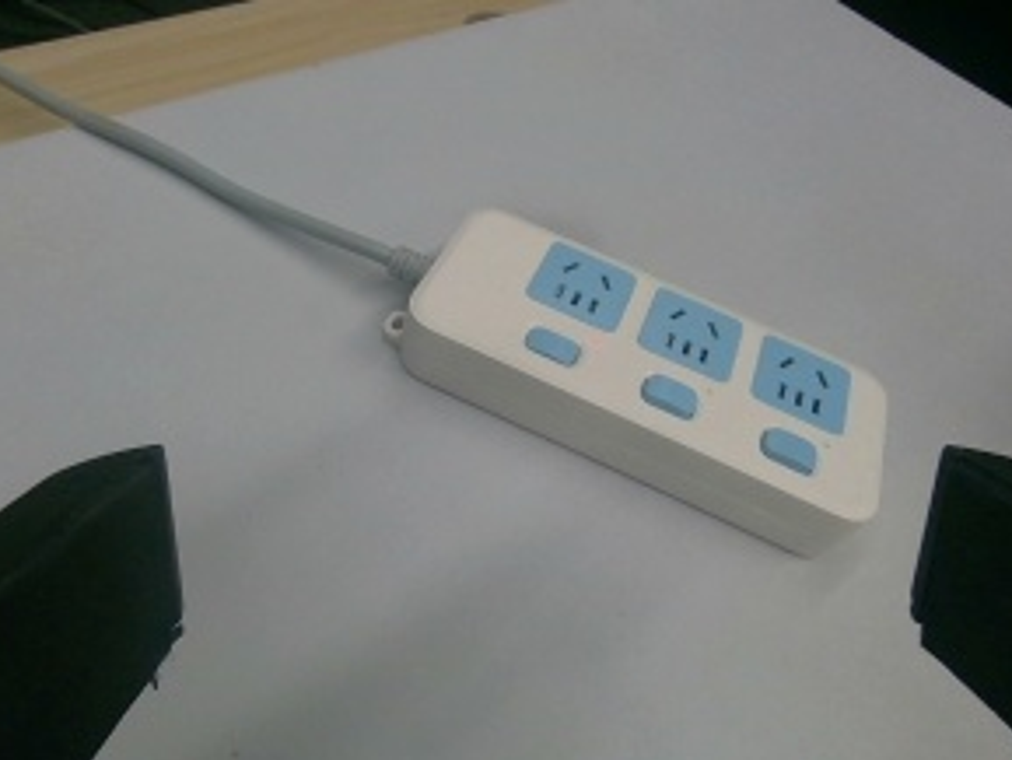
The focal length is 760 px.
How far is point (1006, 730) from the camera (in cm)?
23.7
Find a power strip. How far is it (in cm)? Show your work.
Location: (702, 401)
Endpoints: (428, 276), (876, 483)
Apparent size = sqrt((876 - 428)**2 + (483 - 276)**2) = 494 px
Real size ~ 16.3 cm
Depth = focal length * real size / apparent size = 760 * 16.3 / 494 = 25.1 cm
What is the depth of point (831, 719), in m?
0.228
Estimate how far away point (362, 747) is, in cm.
19.8
